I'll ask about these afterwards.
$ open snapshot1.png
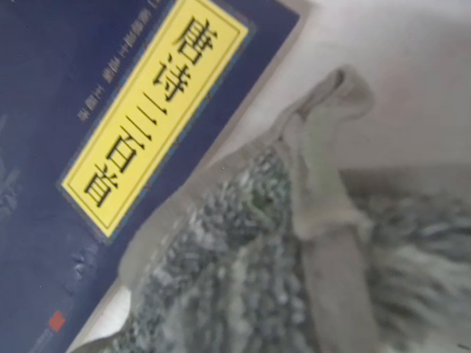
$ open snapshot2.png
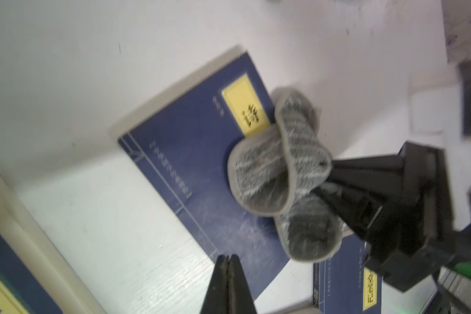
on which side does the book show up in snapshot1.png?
left
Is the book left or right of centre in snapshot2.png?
left
